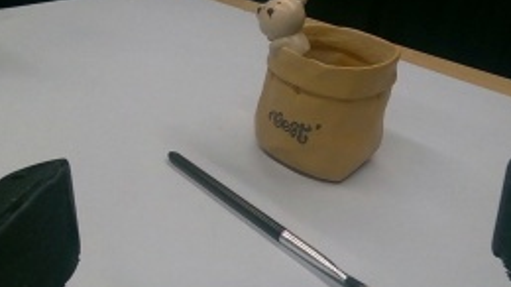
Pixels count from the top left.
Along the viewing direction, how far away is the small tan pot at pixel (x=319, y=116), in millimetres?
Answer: 245 millimetres
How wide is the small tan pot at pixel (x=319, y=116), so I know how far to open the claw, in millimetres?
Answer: 74 millimetres
